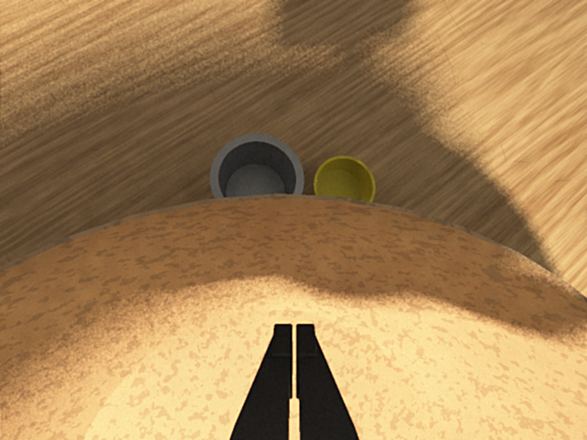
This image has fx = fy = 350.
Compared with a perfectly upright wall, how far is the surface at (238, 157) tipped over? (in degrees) approximately 5 degrees
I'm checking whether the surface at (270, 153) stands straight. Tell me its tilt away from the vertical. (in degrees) approximately 5 degrees
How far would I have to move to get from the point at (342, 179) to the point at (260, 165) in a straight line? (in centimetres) approximately 4.9 centimeters
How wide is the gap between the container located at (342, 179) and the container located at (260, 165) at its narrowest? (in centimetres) approximately 1.0 centimeters
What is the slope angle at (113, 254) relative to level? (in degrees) approximately 85 degrees
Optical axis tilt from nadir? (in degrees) approximately 13 degrees
